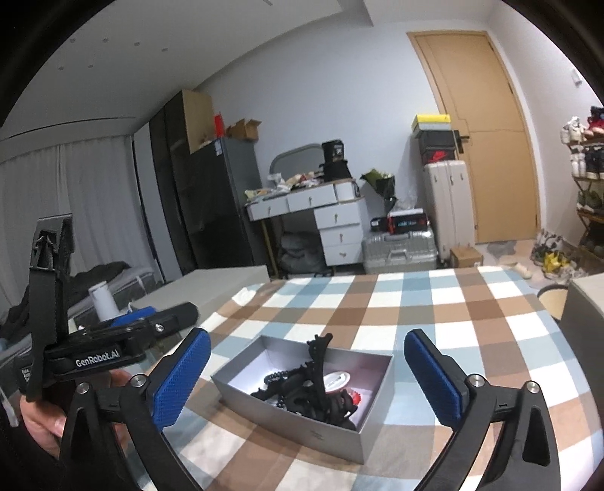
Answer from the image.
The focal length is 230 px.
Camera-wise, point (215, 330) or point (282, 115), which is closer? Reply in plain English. point (215, 330)
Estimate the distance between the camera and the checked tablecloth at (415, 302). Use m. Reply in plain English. I'd say 0.40 meters.
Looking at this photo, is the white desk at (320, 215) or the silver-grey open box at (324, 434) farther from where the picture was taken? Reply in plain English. The white desk is the farther one.
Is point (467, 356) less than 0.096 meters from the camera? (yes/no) No.
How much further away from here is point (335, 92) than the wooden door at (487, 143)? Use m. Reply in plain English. Around 0.35 meters deeper.
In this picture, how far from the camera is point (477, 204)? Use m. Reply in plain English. Roughly 1.61 meters.
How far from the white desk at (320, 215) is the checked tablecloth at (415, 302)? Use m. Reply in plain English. My estimate is 1.39 meters.
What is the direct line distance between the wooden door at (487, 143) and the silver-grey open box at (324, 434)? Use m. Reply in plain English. Best guess: 2.28 meters.
